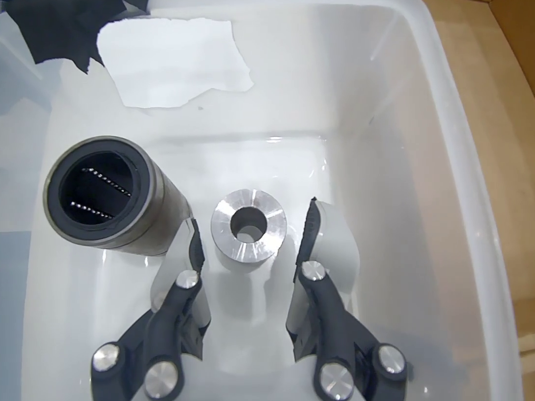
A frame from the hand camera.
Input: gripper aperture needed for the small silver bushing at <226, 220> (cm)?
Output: 3.8 cm
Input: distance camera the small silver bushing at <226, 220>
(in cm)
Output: 11.9 cm
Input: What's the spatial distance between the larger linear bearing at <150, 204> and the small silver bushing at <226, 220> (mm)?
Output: 36 mm
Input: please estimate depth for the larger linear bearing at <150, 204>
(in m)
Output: 0.101 m
